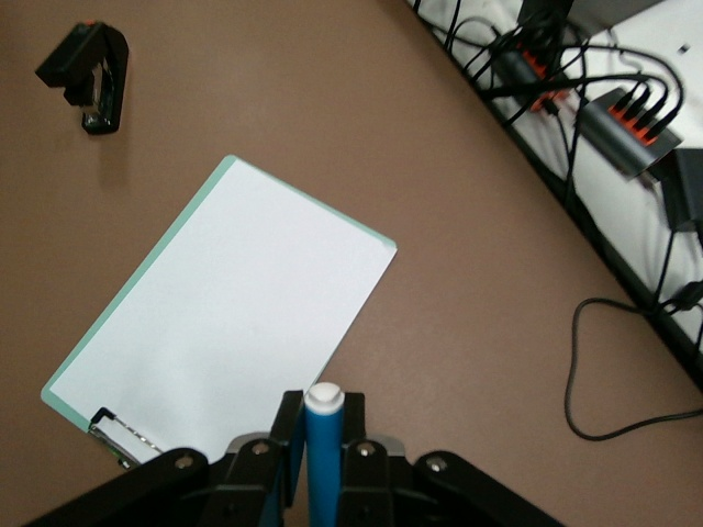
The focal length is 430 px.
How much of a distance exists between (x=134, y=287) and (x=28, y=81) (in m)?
0.327

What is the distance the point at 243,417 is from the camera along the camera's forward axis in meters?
0.388

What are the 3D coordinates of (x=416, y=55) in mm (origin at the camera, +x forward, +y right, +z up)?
(520, 77, 259)

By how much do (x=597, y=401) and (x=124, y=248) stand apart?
1.612ft

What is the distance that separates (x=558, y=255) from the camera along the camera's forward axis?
1.414 ft

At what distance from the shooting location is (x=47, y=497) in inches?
14.74

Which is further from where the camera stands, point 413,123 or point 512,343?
point 413,123

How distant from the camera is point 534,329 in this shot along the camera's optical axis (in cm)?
40.7

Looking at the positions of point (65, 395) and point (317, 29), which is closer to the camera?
point (65, 395)

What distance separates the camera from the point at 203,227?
45.3 cm

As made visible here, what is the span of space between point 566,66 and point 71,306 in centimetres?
59.1

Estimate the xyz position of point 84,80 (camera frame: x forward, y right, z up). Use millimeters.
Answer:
(454, -291, 200)

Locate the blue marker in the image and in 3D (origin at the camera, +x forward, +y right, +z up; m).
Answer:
(323, 455), at (0.144, -0.010, -0.065)

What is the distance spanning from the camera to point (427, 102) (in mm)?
497

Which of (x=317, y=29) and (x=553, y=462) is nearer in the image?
(x=553, y=462)

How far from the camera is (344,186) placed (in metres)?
0.465

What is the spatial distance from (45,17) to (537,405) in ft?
2.493

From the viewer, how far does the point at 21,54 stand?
543mm
